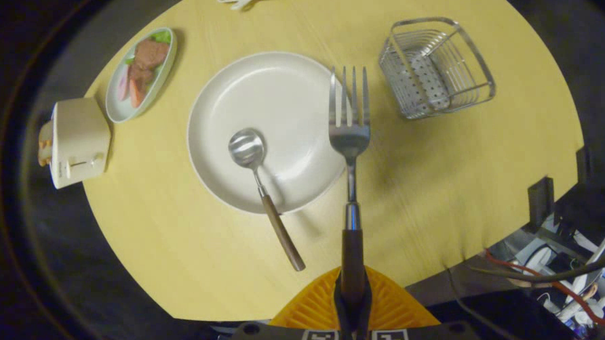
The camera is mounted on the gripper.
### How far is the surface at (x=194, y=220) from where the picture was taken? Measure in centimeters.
30.4cm

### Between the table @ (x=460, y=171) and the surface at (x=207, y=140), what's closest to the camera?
the table @ (x=460, y=171)

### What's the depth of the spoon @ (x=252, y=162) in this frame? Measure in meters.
0.255m

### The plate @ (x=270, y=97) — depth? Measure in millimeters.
253mm

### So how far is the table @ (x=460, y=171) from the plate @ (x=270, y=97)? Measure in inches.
10.1in

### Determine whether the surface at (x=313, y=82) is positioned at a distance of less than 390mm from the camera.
yes

